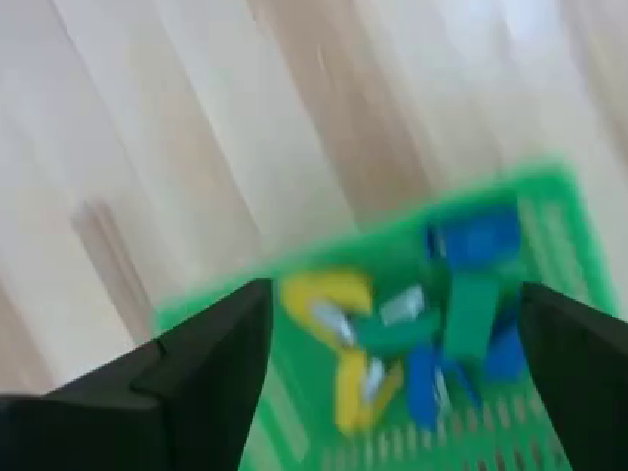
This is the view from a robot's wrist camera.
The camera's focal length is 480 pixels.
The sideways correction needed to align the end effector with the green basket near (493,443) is 4.8 cm to the right.
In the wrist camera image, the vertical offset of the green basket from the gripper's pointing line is 9.9 cm down.
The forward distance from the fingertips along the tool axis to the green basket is 5.5 cm.
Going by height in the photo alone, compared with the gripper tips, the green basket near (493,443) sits lower.
